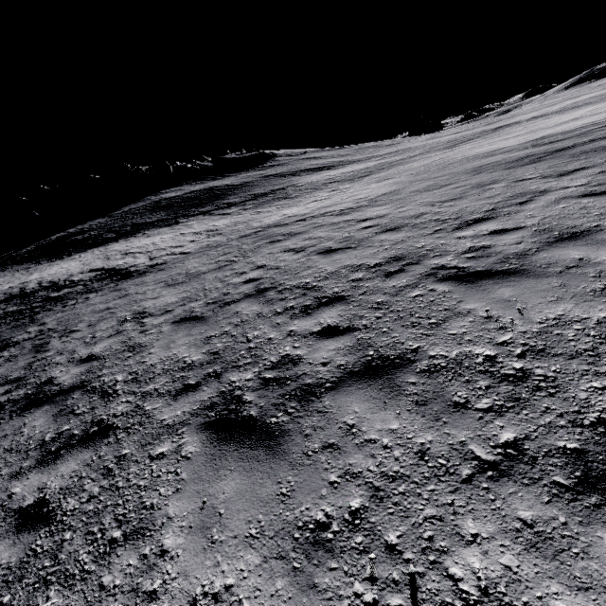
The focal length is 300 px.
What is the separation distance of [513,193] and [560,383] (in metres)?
7.20

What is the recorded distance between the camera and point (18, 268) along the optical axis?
29.6 m

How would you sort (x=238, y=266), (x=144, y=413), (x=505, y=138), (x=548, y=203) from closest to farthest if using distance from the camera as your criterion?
(x=144, y=413)
(x=548, y=203)
(x=238, y=266)
(x=505, y=138)

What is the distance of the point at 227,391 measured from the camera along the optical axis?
4125mm

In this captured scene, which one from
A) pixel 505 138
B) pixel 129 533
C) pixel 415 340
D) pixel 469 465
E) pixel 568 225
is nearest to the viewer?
pixel 469 465

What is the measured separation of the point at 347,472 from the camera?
8.52 feet

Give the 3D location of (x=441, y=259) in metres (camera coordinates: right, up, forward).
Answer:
(2.58, 0.80, 5.64)

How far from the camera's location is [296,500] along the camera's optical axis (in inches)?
99.3

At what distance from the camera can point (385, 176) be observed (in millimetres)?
21203

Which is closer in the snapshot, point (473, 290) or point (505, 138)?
point (473, 290)

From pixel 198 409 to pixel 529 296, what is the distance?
4532 mm

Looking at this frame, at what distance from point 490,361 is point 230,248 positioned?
39.2 feet

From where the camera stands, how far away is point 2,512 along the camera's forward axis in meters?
3.55

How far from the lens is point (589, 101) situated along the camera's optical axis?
3070 cm

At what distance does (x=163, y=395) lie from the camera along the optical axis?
4547mm

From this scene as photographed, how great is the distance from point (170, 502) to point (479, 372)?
129 inches

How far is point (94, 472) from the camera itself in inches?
142

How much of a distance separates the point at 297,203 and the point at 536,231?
61.6 ft

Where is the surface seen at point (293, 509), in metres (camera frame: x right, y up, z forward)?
(-0.08, -1.68, 2.46)

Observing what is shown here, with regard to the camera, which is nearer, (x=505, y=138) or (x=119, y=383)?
(x=119, y=383)

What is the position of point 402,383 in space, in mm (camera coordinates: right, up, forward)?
(1075, -871, 3260)

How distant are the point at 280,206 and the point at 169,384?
807 inches
